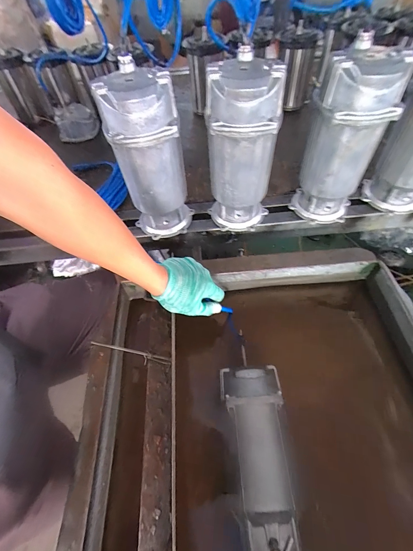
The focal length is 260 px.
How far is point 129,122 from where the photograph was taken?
41.4cm

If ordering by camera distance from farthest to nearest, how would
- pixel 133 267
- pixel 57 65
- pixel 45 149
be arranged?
pixel 57 65
pixel 133 267
pixel 45 149

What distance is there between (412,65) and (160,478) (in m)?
0.699

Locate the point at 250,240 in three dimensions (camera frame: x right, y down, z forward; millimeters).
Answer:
(113, -88, 668)

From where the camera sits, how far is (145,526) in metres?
0.337

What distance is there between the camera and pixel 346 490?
464mm

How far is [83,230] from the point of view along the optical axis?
30.2cm

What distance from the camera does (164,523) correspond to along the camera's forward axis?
0.336 m

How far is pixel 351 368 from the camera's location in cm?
52.6

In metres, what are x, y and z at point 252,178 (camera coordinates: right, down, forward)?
(0.088, -0.184, 0.499)

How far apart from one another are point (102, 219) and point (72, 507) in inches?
15.41

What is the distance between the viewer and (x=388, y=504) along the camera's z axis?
44.1cm

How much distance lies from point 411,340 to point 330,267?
0.192 meters

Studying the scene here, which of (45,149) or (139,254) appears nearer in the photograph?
(45,149)

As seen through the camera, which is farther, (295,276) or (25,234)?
(25,234)

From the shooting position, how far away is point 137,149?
437mm

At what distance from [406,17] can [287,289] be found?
97.1 centimetres

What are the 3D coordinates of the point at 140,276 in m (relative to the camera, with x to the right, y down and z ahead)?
(-0.099, 0.002, 0.393)

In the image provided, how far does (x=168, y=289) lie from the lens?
0.442 meters

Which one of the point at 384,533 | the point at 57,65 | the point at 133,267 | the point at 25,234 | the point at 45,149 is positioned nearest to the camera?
the point at 45,149

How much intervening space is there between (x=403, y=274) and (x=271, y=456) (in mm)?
1385

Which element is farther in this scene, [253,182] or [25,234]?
[25,234]

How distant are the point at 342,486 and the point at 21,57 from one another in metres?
1.497
